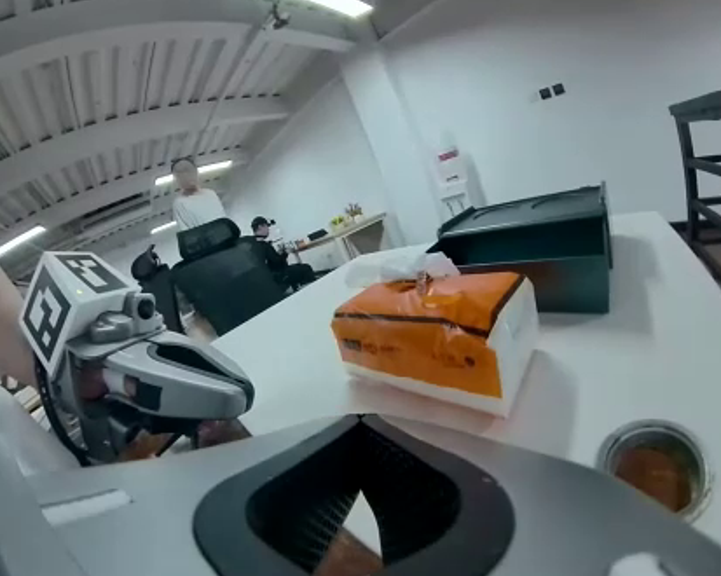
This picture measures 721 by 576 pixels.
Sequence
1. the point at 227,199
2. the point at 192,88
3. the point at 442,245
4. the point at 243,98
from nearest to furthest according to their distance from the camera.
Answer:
the point at 442,245 → the point at 192,88 → the point at 243,98 → the point at 227,199

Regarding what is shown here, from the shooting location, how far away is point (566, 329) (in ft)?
0.612

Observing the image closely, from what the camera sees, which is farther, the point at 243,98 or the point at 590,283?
the point at 243,98

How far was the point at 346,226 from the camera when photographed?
127.86 inches

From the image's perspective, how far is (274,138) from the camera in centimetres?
385.5

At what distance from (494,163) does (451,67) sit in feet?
3.319

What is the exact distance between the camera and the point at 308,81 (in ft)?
9.875

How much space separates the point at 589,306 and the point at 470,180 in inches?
95.93

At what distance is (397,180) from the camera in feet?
9.105

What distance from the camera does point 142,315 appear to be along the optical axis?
180 millimetres

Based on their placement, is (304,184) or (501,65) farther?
(304,184)

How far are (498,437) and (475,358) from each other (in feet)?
0.171

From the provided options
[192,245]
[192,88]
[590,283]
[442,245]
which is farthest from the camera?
[192,88]

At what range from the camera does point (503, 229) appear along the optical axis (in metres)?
0.309

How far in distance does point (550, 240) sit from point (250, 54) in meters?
3.521

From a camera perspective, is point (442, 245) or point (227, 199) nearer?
point (442, 245)

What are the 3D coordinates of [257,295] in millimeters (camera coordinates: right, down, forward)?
(-524, 40, 1288)

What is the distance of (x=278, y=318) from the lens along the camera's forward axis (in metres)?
0.567

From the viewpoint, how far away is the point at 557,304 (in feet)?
0.666

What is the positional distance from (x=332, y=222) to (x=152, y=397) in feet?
11.531

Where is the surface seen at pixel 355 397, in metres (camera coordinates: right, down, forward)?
(-0.004, 0.095, 0.218)

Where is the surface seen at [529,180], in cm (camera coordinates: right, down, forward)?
(152.5, -96.9, 204.8)

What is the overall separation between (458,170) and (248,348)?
2.316 metres
